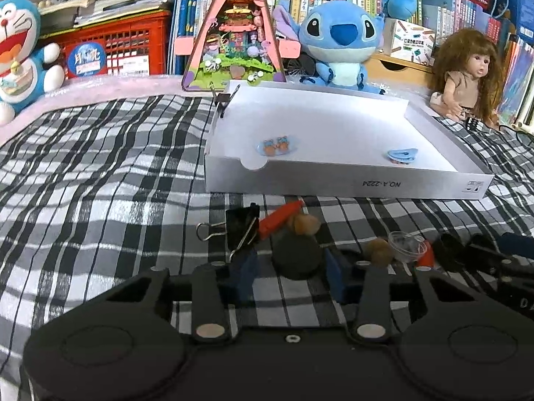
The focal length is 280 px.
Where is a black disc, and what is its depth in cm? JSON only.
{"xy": [297, 256], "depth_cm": 16.3}
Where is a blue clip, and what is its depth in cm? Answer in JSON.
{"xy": [401, 156], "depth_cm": 29.2}
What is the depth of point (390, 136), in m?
0.353
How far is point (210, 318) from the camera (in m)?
0.063
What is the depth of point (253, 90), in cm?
38.1
